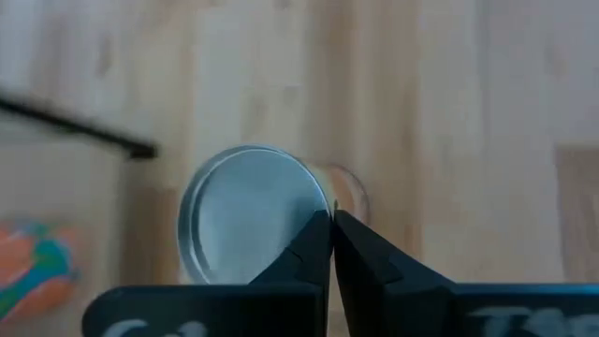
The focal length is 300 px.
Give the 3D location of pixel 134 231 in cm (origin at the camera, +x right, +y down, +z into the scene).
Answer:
(-13.2, 4.7, 23.6)

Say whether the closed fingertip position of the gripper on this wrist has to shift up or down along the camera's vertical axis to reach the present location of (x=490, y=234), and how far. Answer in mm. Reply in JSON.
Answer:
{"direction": "down", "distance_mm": 23}

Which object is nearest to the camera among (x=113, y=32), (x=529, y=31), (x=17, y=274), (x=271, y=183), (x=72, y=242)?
(x=271, y=183)

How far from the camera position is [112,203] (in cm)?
19.4

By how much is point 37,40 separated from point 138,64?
0.105 m

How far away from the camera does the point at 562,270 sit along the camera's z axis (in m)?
0.192

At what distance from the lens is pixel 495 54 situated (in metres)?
0.213

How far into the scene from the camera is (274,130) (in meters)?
0.229

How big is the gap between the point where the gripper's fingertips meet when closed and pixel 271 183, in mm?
26

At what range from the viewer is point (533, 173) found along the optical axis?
201mm

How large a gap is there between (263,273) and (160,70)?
0.239 metres

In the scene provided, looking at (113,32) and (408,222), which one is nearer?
(408,222)

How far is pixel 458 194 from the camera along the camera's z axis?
0.206 m

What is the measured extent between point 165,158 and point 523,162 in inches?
10.25

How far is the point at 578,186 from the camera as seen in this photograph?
196mm

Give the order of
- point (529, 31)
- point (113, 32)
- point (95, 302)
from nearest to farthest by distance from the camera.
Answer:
1. point (95, 302)
2. point (529, 31)
3. point (113, 32)

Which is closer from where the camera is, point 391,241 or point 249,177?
point 249,177

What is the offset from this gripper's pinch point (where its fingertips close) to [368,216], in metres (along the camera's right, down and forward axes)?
(0.036, 0.012, 0.103)

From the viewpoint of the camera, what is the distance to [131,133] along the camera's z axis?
0.246 meters

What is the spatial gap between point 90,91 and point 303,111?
0.607 ft

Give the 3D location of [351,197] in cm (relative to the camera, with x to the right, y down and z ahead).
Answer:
(3.5, 1.9, 21.5)

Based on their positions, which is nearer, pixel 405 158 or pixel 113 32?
pixel 405 158

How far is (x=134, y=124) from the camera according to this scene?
0.246m

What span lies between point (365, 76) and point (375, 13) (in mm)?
50

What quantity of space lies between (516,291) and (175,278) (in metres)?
0.237

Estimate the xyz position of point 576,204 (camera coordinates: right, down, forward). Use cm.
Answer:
(17.8, 2.1, 19.5)

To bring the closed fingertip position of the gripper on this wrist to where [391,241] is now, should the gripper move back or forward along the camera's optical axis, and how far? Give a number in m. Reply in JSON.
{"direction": "forward", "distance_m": 0.099}
